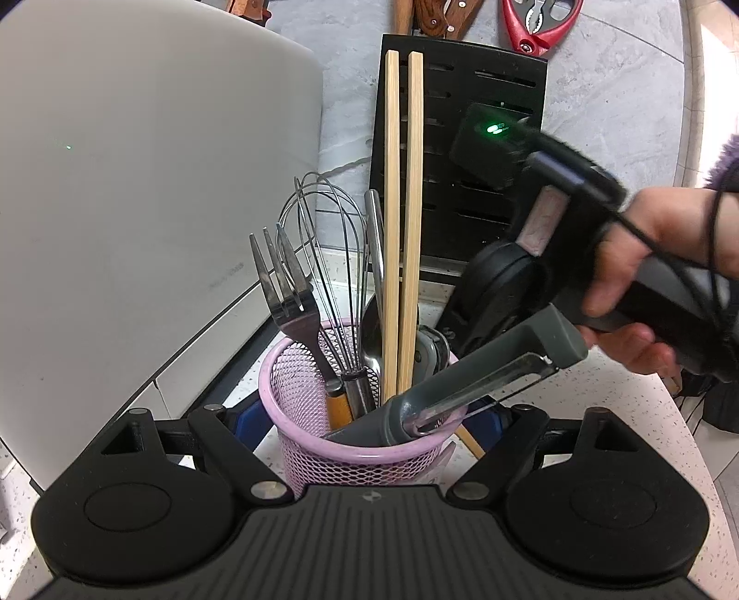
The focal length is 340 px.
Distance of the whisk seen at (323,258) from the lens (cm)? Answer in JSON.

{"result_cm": 42.1}

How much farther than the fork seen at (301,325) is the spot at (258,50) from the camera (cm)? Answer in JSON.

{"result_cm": 4.4}

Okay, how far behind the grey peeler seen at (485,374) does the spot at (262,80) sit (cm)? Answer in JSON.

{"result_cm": 12.1}

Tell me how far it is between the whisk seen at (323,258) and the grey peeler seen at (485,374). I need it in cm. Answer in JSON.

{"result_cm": 35.6}

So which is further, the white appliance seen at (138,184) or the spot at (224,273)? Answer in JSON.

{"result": "spot at (224,273)"}

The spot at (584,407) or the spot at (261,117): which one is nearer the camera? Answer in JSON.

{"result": "spot at (261,117)"}

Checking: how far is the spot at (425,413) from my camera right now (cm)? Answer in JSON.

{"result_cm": 10.2}

